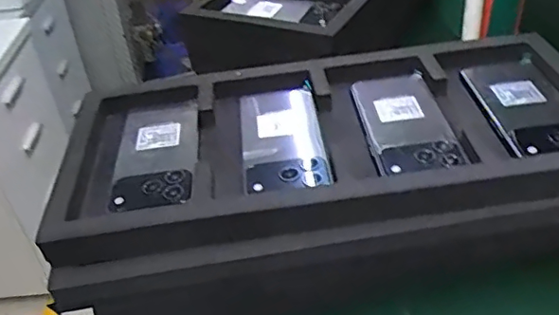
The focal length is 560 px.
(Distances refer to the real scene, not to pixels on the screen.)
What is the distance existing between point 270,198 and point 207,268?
0.074 metres

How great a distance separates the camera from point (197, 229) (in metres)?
0.432

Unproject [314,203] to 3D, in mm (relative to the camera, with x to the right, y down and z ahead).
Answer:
(27, 35, 430)

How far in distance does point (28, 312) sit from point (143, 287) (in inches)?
57.36

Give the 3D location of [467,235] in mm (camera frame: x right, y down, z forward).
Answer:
(149, 62, 443)

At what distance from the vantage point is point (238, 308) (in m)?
0.465

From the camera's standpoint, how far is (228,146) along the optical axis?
1.812ft

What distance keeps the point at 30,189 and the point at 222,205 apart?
46.75 inches

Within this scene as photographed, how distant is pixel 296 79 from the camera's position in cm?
62.8

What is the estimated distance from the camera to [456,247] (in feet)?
1.468

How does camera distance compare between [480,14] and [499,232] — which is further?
[480,14]

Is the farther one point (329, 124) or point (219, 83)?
point (219, 83)

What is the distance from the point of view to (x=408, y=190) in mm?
432

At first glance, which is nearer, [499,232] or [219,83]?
[499,232]

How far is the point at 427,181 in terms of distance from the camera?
43.3cm

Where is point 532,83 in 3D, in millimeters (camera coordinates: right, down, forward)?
(252, -73, 555)

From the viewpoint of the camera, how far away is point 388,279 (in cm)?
46.3

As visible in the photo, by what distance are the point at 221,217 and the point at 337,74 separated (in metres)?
0.262

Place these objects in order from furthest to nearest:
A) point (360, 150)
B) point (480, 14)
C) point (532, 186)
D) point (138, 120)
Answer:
point (480, 14)
point (138, 120)
point (360, 150)
point (532, 186)

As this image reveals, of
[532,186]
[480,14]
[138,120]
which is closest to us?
[532,186]

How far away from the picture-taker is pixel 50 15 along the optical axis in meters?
2.194

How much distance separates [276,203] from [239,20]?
43.9cm

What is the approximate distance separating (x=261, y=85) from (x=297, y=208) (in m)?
0.238
